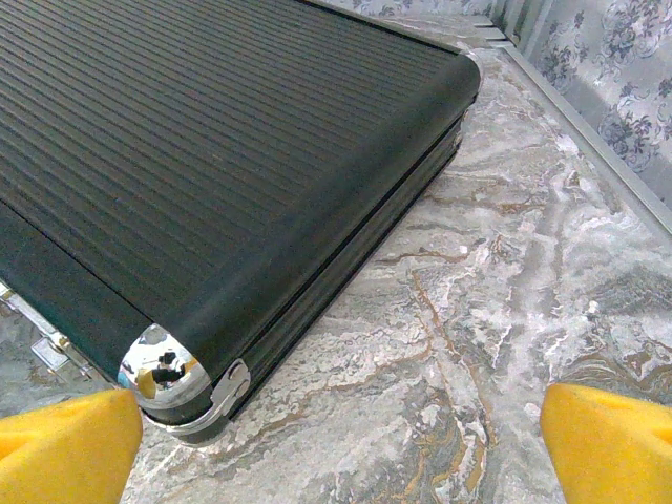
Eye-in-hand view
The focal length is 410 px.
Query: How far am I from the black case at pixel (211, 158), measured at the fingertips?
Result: 94 millimetres in a straight line.
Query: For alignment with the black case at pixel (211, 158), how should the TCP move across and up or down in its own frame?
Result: Move 44 millimetres left and 41 millimetres up.
